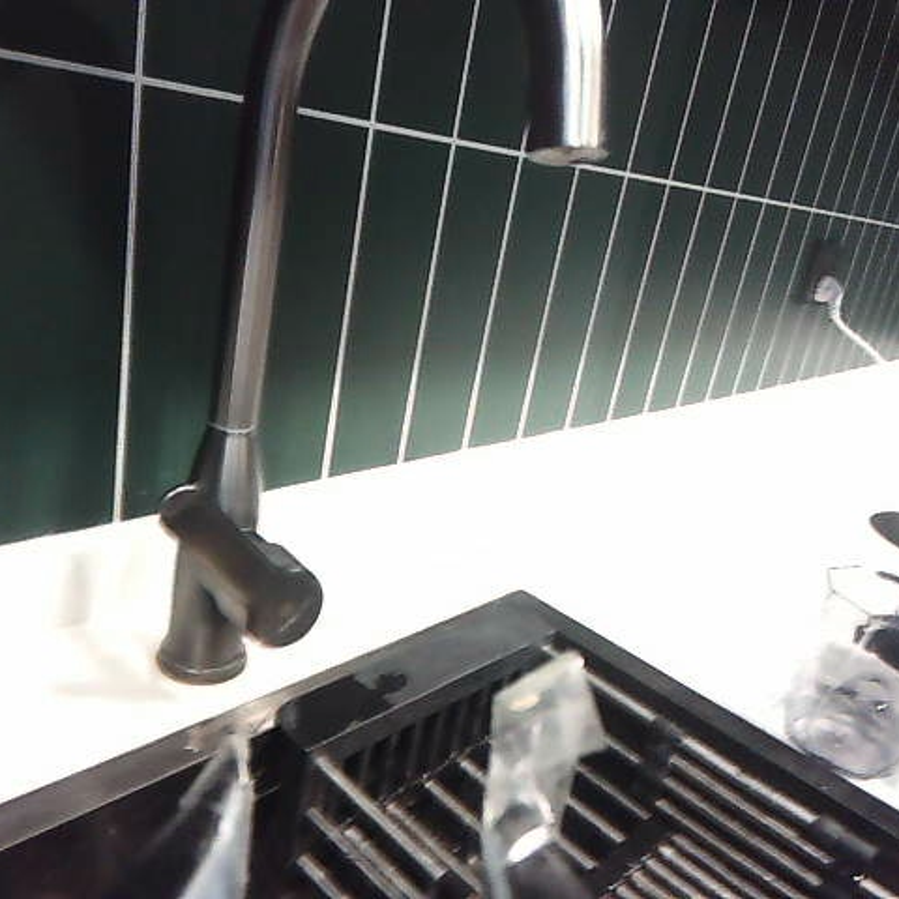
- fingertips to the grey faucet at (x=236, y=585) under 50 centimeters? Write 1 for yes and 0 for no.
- 1
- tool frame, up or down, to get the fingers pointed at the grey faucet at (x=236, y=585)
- down
